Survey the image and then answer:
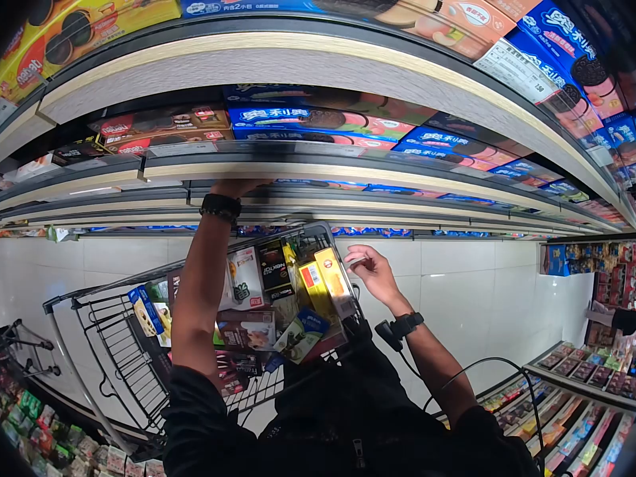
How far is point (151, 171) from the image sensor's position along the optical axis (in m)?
0.286

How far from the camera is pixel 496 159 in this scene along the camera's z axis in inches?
11.81

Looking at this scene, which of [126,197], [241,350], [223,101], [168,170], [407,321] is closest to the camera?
[223,101]

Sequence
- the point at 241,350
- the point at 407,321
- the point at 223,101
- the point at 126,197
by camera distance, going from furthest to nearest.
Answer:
the point at 241,350, the point at 126,197, the point at 407,321, the point at 223,101

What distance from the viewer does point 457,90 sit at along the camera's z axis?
0.399 feet

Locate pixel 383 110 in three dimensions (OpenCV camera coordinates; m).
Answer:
(0.065, -0.129, 0.217)

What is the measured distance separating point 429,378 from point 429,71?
45.9 cm

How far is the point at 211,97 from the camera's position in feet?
0.645

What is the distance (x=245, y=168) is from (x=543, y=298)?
119.82 inches

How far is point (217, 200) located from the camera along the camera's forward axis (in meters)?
0.351

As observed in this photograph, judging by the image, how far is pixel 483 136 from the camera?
0.240 meters

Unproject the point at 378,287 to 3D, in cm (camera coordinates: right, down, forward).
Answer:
(11.2, 9.1, 44.2)

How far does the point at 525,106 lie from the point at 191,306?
437mm

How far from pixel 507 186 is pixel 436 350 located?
36.5cm

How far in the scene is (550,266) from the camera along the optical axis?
157.7 cm

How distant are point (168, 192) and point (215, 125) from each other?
35.3 centimetres

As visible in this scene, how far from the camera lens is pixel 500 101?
124 millimetres

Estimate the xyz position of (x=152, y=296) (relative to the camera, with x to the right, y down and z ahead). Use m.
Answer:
(-0.516, 0.176, 0.622)

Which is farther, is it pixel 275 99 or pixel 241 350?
pixel 241 350

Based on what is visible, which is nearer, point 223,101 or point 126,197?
point 223,101

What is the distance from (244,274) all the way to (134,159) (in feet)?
1.379

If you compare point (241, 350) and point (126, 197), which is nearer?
point (126, 197)

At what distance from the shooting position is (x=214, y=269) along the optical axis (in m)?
0.332
